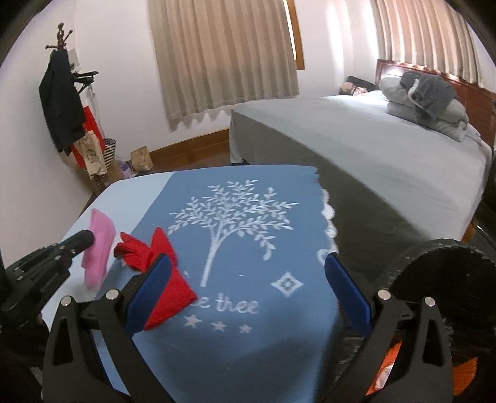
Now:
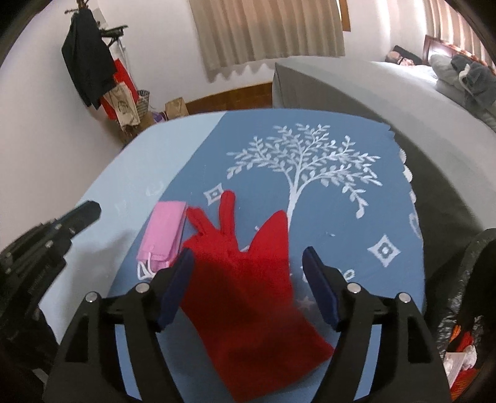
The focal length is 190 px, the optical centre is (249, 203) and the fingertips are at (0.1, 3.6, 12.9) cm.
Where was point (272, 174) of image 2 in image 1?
[201, 230]
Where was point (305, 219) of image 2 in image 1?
[222, 266]
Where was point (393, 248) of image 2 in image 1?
[295, 281]
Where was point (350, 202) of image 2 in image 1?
[260, 248]
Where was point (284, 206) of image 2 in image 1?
[205, 257]
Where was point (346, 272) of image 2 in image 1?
[251, 303]
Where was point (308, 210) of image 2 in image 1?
[225, 258]
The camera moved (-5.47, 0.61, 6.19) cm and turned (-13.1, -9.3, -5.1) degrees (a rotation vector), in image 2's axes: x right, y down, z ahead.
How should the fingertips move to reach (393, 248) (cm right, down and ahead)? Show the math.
Match in image 1: (295, 281)
Lens distortion: too large to triangulate
Depth by eye ~ 13.4 cm
Right of the camera ~ 13.2 cm
Down from the camera ~ 4.1 cm
From the fingertips = (right, down, depth) - fingertips = (13.2, 4.1, 13.4) - (0.1, 3.6, 12.9) = (13.1, 0.5, 0.5) cm
Between the fingers? no
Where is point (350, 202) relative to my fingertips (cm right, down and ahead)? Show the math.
Match in image 1: (260, 248)
Lens distortion: too large to triangulate
Depth by eye ~ 17.7 cm
Right of the camera ~ 10.5 cm
Down from the camera ~ -0.1 cm
From the fingertips = (right, down, depth) - fingertips = (10.5, -0.1, 17.7) - (0.1, 3.6, 12.9) = (10.4, -3.7, 4.8) cm
Between the fingers? no
